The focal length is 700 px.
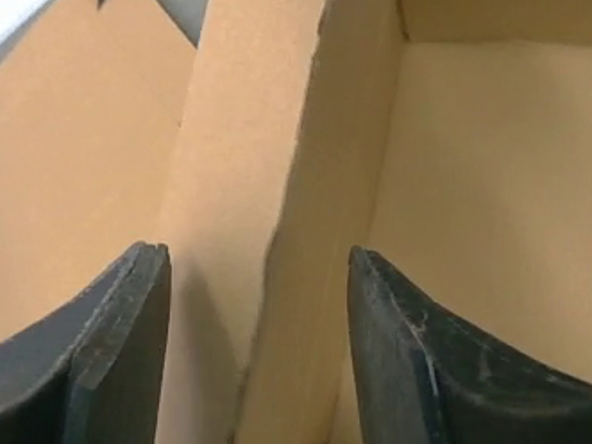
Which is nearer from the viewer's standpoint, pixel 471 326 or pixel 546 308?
pixel 471 326

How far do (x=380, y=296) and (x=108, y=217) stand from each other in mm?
495

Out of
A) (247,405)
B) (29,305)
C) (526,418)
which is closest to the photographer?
(526,418)

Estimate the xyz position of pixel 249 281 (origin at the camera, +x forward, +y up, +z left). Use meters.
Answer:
(0.155, -0.013, 0.010)

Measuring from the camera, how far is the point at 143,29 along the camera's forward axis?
0.607 m

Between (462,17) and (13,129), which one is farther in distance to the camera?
(13,129)

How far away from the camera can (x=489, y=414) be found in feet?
0.196

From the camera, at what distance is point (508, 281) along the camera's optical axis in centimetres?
39.2

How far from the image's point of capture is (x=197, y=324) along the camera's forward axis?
155 mm

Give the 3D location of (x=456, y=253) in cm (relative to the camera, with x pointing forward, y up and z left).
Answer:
(40.2, -1.7, -9.1)

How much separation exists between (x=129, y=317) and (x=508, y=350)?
53mm

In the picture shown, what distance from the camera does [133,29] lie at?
2.018 feet

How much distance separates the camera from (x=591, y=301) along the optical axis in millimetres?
378

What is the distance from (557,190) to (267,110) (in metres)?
0.277

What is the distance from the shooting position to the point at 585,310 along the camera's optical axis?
37.8 centimetres

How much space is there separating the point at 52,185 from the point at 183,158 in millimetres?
497

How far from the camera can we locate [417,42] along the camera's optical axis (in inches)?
16.75

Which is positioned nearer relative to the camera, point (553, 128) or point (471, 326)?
point (471, 326)

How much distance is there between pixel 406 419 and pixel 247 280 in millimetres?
71

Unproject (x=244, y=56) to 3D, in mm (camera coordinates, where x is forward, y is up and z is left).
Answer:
(164, 39, 12)

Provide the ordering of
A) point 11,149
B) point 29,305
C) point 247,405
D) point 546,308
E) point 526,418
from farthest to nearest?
point 11,149 > point 29,305 > point 546,308 > point 247,405 > point 526,418

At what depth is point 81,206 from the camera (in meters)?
0.597

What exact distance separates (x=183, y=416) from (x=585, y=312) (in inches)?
11.33
